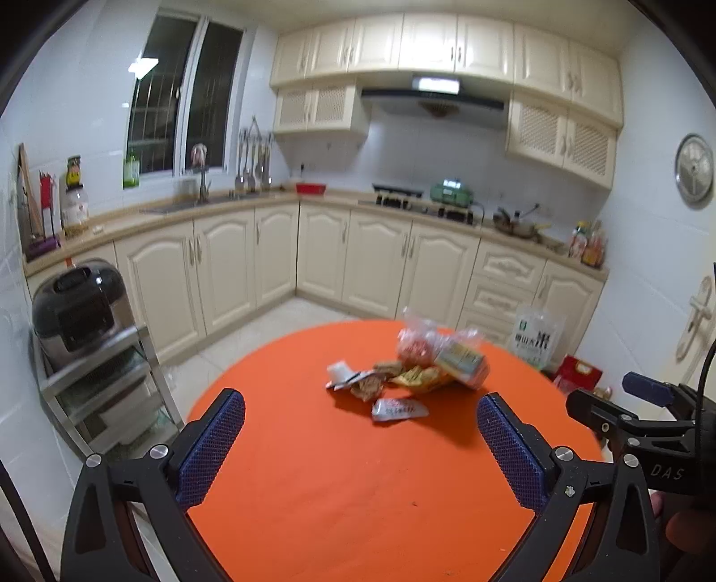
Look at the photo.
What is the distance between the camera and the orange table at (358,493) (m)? 0.233 meters
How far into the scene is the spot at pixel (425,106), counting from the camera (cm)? 164.2 centimeters
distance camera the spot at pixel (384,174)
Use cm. 222.6 centimeters
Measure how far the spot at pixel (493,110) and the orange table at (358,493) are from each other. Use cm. 207.2 centimeters
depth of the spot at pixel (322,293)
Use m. 2.222 meters
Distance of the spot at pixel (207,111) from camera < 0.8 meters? No
